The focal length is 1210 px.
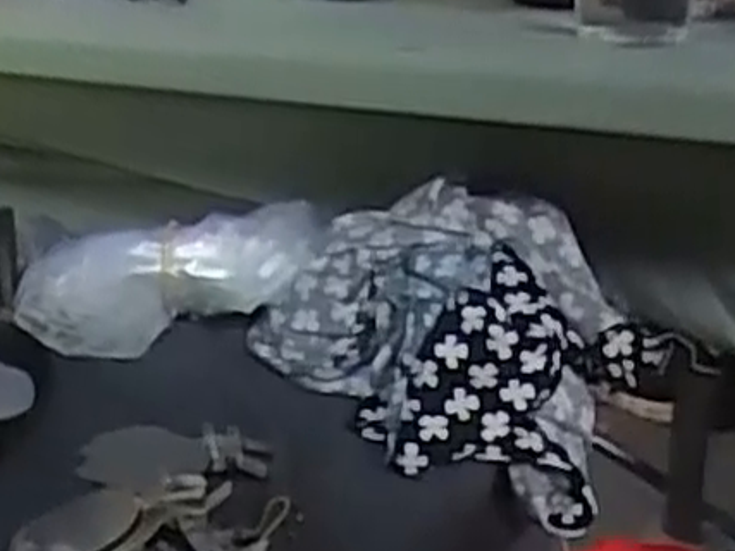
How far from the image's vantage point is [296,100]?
27.02 inches

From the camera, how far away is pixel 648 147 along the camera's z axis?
2.055 feet

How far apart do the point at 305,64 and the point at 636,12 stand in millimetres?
211

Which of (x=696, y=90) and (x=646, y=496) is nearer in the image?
(x=696, y=90)

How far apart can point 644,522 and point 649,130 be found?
650 mm

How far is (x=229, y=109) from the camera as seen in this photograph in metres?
0.734

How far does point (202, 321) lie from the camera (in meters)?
0.778

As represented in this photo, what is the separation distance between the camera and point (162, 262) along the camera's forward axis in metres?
0.746

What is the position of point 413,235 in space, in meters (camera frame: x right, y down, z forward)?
(0.027, -0.024, 0.720)

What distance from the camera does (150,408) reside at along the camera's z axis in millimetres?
663

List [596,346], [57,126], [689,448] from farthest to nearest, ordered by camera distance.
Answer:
[689,448], [57,126], [596,346]

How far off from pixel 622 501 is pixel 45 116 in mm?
638

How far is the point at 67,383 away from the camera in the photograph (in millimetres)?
685

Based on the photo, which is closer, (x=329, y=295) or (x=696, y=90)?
(x=696, y=90)

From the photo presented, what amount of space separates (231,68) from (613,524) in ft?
2.207

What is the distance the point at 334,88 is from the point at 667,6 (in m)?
0.226

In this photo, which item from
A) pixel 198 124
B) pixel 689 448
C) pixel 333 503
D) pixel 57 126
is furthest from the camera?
pixel 689 448

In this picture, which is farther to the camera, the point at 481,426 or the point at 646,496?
the point at 646,496

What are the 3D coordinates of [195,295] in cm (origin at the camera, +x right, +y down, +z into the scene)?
(-10.8, 1.3, 75.7)

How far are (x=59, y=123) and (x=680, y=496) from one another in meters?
0.625

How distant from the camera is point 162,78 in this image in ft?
2.352

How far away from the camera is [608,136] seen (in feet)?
2.075

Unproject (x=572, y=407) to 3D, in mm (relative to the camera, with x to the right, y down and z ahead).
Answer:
(114, 74, 692)
